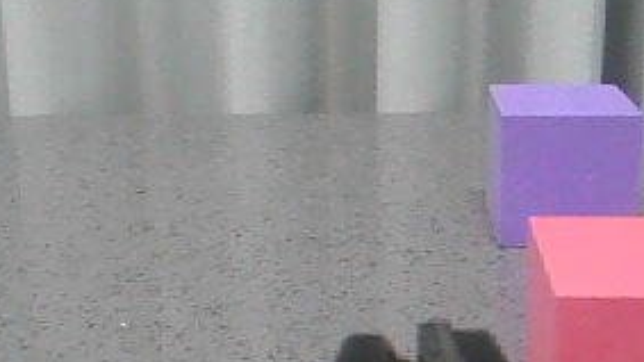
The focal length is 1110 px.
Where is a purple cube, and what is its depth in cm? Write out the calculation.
Pixel: (563, 140)
Endpoints: (490, 165), (640, 165)
Apparent size = 640 - 490 = 150 px
True size: about 6.4 cm
Depth = focal length * true size / apparent size = 1110 * 6.4 / 150 = 47.4 cm
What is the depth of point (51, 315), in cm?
41.7
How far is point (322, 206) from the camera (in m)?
0.544
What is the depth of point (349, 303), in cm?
42.9
